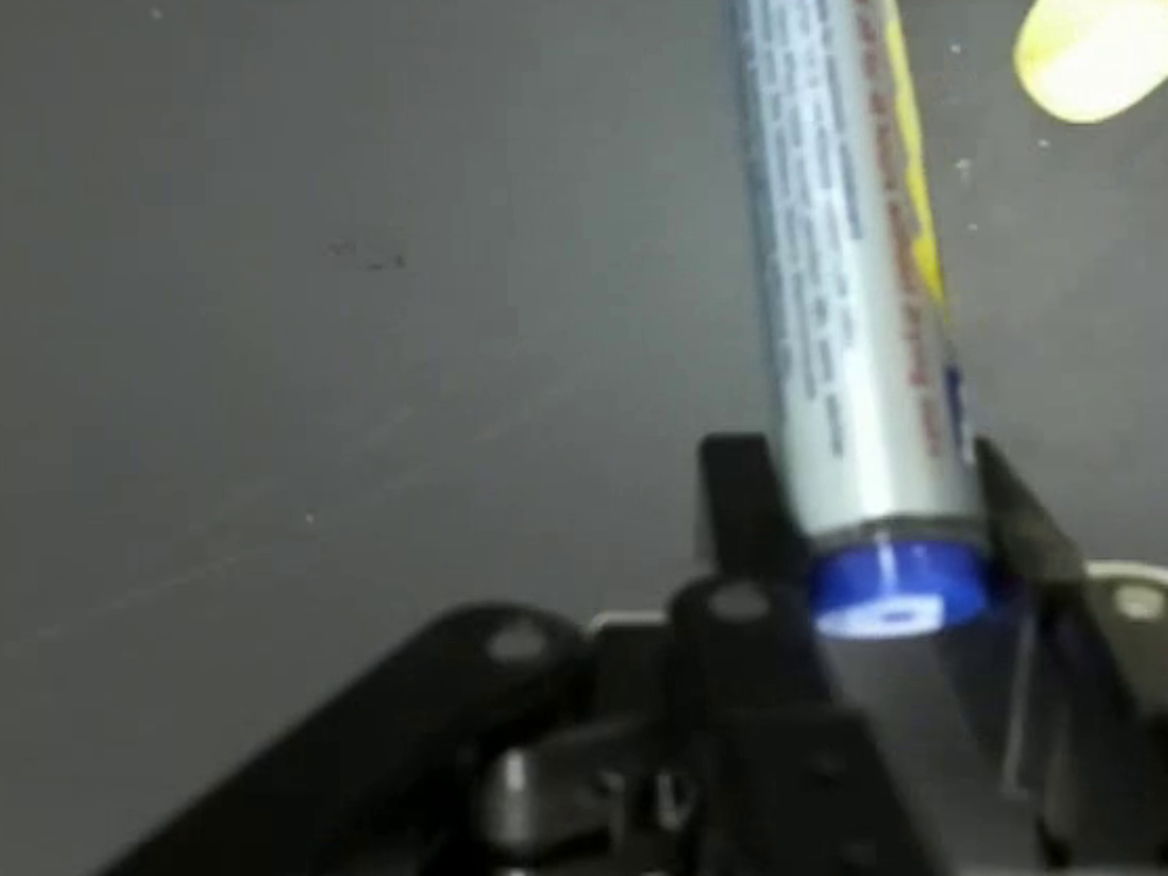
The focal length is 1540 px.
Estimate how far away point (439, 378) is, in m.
0.41
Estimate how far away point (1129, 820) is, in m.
0.11
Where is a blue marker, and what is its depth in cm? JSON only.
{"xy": [877, 468], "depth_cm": 14.7}
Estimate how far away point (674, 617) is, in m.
0.13
